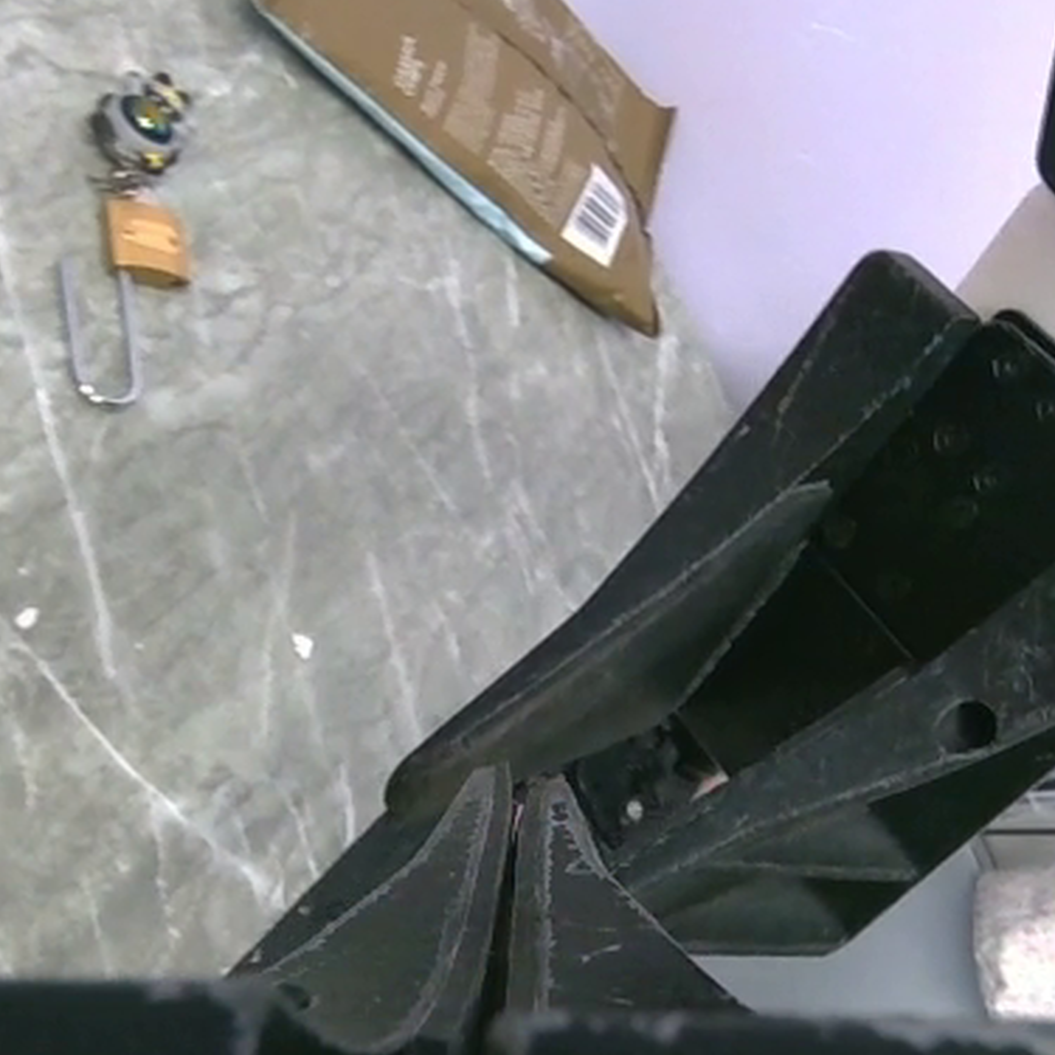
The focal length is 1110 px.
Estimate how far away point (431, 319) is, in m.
0.532
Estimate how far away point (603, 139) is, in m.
0.631
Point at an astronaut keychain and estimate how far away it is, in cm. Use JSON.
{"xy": [139, 122], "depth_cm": 39.8}
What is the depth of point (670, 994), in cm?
7.8
